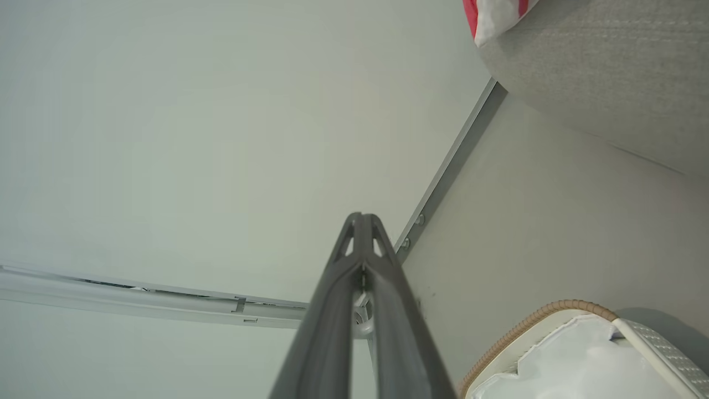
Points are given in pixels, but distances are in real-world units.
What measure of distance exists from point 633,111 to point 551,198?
14.46 inches

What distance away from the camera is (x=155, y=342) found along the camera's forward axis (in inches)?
24.76

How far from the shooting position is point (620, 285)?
376mm

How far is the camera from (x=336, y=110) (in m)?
0.61

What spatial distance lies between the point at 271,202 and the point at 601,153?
2.262 feet

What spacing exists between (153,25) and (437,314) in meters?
0.89

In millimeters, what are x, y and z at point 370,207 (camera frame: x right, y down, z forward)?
(48, 25, 763)

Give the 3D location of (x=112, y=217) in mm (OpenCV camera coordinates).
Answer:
(-589, 45, 644)

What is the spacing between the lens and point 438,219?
807 millimetres

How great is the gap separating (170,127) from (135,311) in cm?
48.1

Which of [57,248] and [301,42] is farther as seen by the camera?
[57,248]

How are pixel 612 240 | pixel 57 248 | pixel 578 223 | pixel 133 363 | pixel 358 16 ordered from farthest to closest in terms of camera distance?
pixel 57 248, pixel 133 363, pixel 358 16, pixel 578 223, pixel 612 240

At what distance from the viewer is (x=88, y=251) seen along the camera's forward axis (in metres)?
0.68

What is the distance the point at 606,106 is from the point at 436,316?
2.100 ft

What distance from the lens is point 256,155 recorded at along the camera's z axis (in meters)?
0.64

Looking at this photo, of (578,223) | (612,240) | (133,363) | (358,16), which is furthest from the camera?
(133,363)

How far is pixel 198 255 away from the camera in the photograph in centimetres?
75.2

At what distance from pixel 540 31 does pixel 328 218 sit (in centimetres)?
61.5

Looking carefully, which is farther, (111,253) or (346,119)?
(111,253)

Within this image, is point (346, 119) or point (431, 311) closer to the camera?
point (346, 119)

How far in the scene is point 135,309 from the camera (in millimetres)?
675

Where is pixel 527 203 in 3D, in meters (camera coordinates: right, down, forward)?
(0.356, 0.009, 0.549)

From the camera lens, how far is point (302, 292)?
89.5 centimetres
